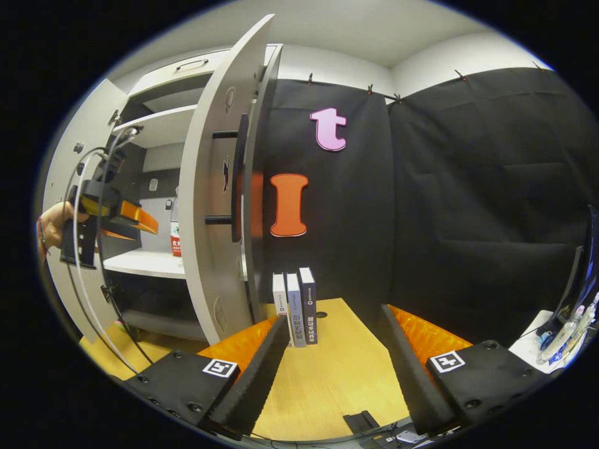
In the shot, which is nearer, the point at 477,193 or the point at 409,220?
the point at 477,193

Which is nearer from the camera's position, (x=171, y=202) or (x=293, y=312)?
(x=293, y=312)

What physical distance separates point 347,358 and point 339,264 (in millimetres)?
515

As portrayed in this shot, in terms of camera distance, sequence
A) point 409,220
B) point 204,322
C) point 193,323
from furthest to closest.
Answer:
point 409,220
point 193,323
point 204,322

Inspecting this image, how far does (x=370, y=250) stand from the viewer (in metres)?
0.936

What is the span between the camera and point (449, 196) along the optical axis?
2.297 ft

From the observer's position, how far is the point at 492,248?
506 millimetres

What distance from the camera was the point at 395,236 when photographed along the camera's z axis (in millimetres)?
960

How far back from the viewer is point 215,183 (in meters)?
0.218

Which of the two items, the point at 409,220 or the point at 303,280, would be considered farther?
the point at 409,220

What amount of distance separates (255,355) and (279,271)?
805 millimetres

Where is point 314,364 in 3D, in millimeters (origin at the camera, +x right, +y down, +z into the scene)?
(24, 468, 453)

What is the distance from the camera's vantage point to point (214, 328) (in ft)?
0.548

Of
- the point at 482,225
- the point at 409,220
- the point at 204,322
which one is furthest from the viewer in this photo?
the point at 409,220

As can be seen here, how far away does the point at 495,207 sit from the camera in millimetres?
501

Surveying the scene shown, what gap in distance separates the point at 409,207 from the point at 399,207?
0.057m

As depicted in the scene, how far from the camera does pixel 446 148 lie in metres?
0.694

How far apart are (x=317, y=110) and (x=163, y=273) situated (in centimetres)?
102.1

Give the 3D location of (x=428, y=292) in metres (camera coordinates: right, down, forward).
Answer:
(0.606, 0.370, 0.752)

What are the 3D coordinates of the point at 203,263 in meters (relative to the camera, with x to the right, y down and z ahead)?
(-0.094, 0.041, 0.175)

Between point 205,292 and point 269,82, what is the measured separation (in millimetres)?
558

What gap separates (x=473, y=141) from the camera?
1.840 feet

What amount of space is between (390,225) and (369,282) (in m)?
0.353
